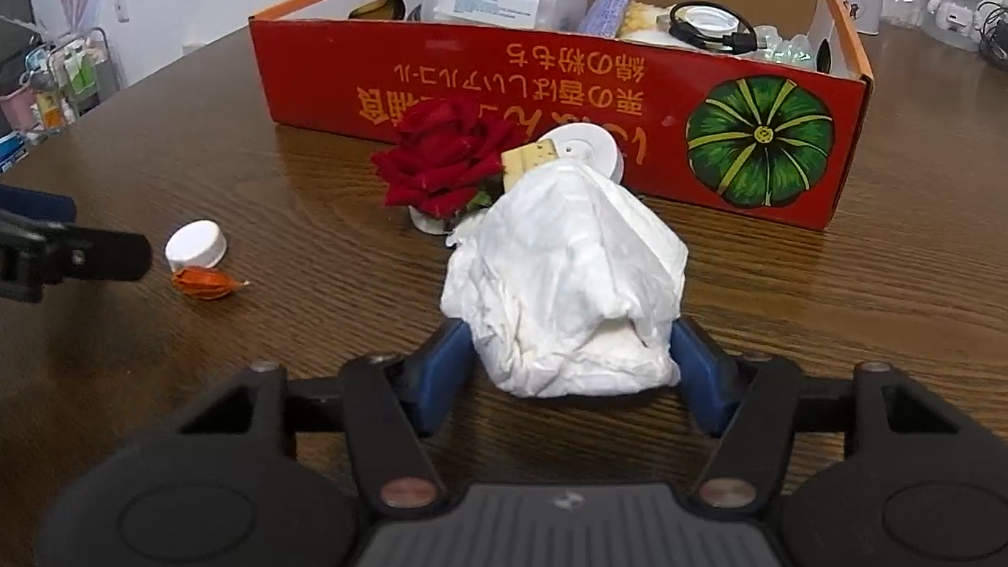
the depth move for the red box at pixel (556, 108) to reach the crumpled white tissue, relative to the camera, is closer
The vertical direction in the picture that takes the crumpled white tissue to the red box at pixel (556, 108) is up.
